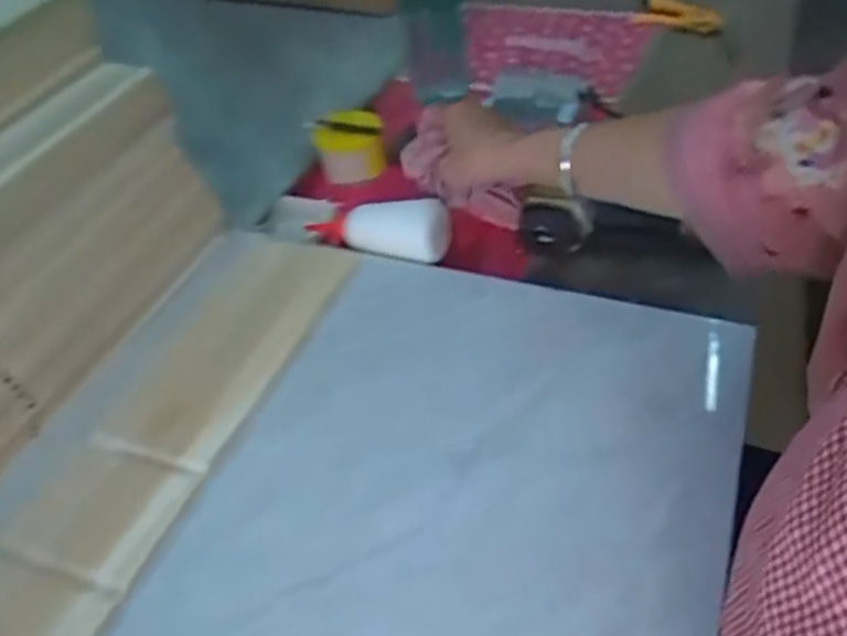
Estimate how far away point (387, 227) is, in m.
0.729
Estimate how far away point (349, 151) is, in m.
0.842
